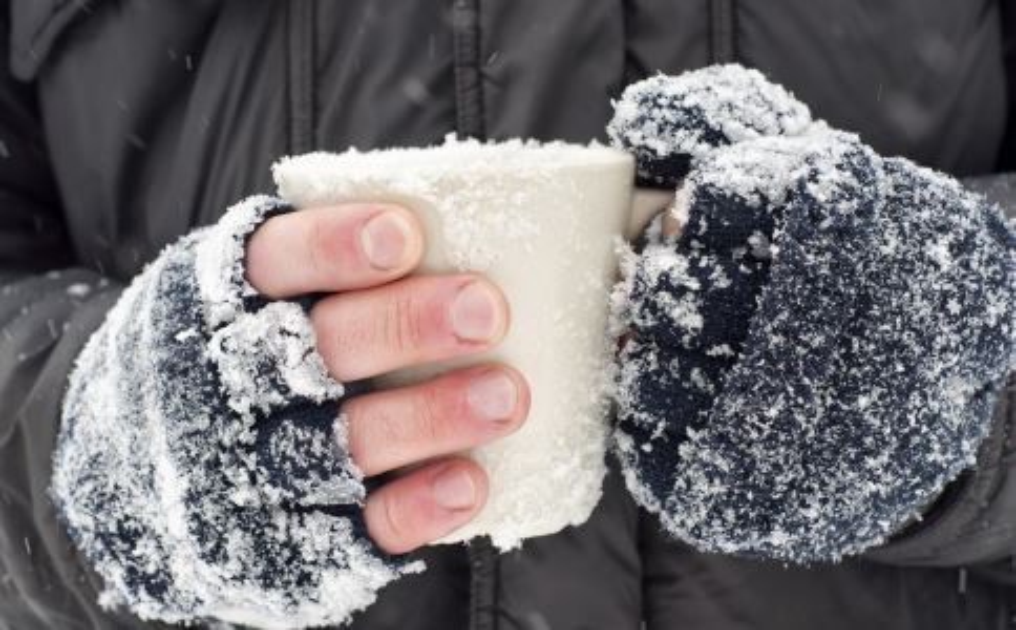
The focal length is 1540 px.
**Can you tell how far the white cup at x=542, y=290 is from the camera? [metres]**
0.371

